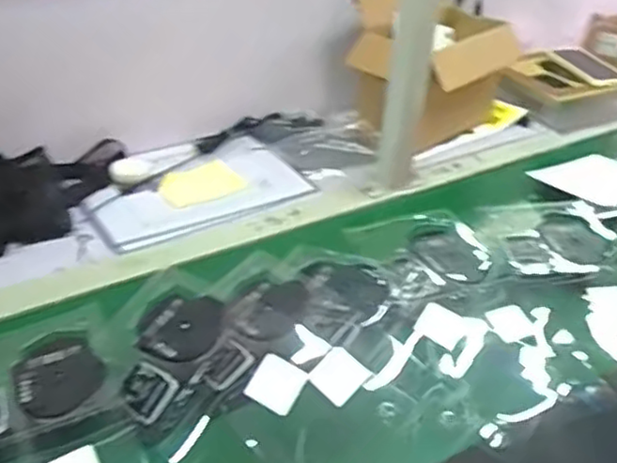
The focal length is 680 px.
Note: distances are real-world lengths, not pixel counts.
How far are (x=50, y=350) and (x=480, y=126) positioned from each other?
80.0 cm

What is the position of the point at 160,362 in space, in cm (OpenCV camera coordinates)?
(-14.1, 12.6, 64.0)

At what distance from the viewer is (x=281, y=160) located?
1031 millimetres

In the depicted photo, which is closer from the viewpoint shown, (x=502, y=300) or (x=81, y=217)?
(x=502, y=300)

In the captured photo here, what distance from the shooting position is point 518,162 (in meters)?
1.085

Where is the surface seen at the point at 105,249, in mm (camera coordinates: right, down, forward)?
(-257, 23, 859)

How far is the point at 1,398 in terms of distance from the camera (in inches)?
24.15

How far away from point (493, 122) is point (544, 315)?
524 millimetres

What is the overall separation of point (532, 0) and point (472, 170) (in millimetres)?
413

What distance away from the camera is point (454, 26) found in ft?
3.726

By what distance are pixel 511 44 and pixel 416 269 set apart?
477 millimetres

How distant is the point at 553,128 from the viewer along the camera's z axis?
1.177m

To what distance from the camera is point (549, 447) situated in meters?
0.601

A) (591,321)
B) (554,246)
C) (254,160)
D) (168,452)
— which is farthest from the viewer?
(254,160)

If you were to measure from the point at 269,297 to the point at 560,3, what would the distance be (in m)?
0.965

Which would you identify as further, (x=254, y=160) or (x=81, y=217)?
(x=254, y=160)

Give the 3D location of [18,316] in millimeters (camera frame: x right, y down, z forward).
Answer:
(-328, 96, 763)

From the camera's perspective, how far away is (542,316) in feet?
2.382

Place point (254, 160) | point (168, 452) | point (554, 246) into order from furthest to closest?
point (254, 160) → point (554, 246) → point (168, 452)

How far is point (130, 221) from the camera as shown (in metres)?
0.921

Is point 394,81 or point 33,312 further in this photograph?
point 394,81

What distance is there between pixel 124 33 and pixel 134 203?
0.261 m

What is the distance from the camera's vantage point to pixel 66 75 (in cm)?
102.1
